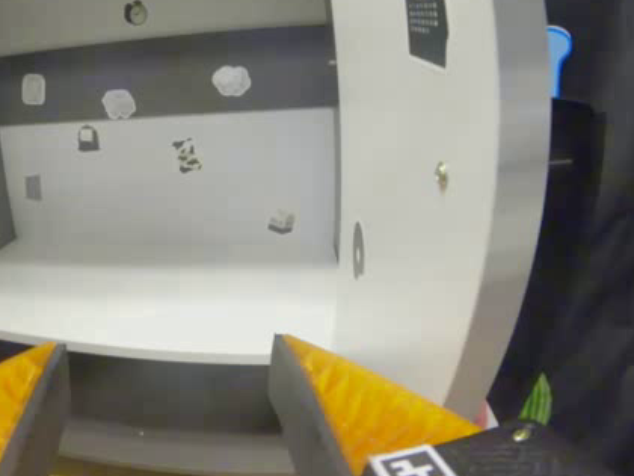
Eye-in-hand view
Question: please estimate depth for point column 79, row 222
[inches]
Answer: 23.6 inches

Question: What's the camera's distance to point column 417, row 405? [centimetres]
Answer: 11.8 centimetres

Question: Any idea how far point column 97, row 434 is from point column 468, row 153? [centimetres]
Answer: 60.7 centimetres

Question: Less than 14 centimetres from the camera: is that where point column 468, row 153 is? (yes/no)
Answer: Yes

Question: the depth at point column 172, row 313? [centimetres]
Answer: 46.6 centimetres

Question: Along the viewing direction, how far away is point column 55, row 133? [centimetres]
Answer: 54.1 centimetres

